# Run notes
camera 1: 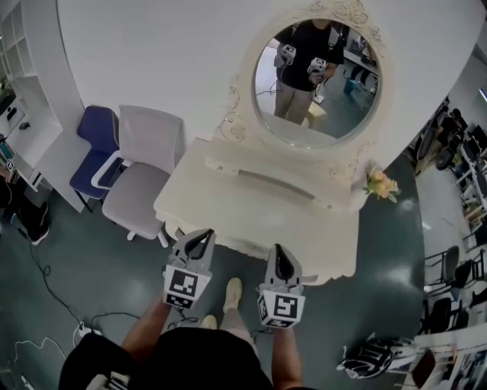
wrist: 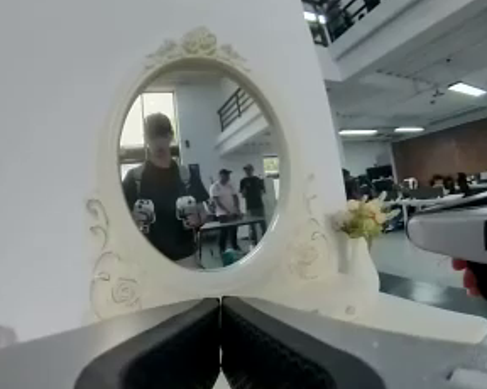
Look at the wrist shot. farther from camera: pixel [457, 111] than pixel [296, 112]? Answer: Yes.
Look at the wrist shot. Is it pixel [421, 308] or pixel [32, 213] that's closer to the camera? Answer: The closer one is pixel [32, 213].
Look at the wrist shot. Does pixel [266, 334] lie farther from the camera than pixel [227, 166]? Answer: No.
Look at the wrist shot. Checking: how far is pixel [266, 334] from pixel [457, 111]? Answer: I'd say 759 cm.
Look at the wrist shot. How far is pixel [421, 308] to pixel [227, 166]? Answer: About 68 cm, straight-line.
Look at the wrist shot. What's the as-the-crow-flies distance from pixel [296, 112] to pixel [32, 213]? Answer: ~79 cm
